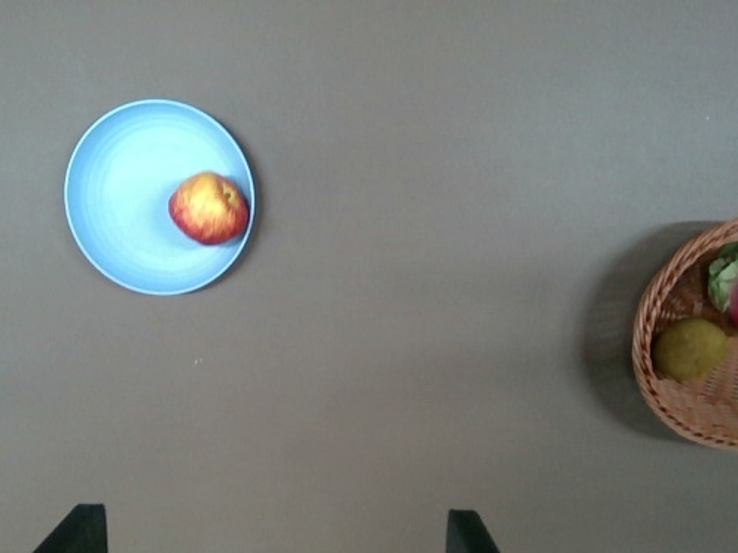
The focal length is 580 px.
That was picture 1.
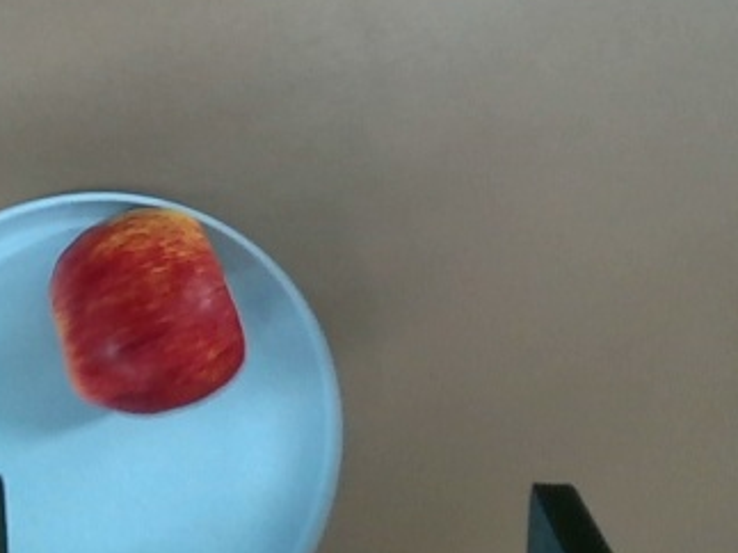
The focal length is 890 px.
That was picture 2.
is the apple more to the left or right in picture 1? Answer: Left
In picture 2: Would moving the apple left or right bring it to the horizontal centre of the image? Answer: Right
